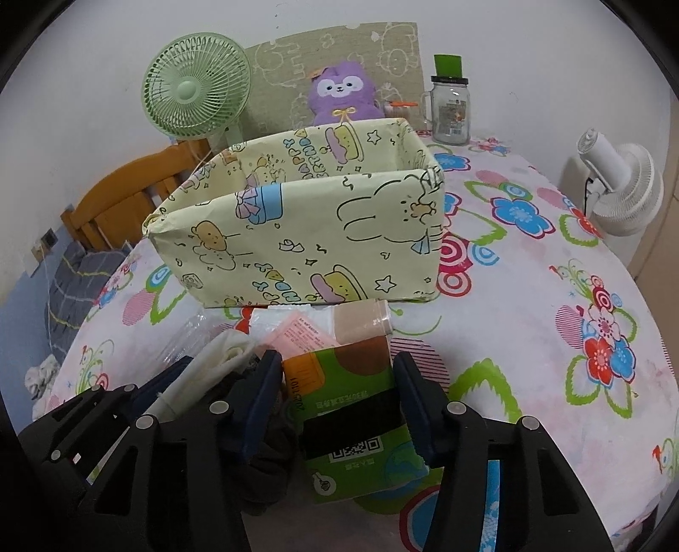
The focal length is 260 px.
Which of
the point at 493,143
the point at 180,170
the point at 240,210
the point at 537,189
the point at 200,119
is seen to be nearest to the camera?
the point at 240,210

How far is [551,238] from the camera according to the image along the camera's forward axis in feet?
0.659

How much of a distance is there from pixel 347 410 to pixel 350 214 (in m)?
0.093

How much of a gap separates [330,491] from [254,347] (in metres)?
0.077

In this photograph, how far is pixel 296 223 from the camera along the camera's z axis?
0.136 m

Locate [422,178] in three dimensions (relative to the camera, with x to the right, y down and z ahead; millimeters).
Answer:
(41, -54, 112)

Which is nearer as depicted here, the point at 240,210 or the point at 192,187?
the point at 240,210

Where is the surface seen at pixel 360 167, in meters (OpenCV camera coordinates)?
(0.024, -0.126, 0.245)

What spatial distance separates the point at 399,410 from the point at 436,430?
0.038 metres

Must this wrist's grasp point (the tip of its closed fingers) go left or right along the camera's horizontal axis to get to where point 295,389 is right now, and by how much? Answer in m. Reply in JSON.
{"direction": "left", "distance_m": 0.020}

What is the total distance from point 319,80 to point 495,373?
567 mm

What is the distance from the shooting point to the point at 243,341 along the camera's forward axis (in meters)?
0.120

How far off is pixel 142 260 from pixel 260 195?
32.2cm

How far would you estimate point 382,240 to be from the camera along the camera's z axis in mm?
141

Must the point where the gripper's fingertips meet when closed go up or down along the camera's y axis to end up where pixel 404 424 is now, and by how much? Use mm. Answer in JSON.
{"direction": "down", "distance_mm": 22}

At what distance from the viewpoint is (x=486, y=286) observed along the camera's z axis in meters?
0.179

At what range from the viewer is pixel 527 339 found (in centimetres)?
14.2

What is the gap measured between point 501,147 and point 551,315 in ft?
1.413

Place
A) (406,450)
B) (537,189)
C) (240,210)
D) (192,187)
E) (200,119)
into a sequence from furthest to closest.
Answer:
(200,119)
(537,189)
(192,187)
(240,210)
(406,450)

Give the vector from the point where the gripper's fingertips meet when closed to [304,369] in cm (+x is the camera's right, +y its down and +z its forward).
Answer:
(-1.6, -0.1, -1.5)

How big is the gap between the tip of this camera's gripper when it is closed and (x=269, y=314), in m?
0.067

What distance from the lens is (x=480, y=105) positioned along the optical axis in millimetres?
436

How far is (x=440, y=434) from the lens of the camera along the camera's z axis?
0.066 m

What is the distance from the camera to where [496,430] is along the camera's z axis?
6.4 centimetres

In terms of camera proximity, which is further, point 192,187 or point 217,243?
point 192,187

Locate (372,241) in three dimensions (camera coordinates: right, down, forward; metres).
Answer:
(0.020, -0.027, 0.142)

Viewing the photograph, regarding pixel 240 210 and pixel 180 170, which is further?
pixel 180 170
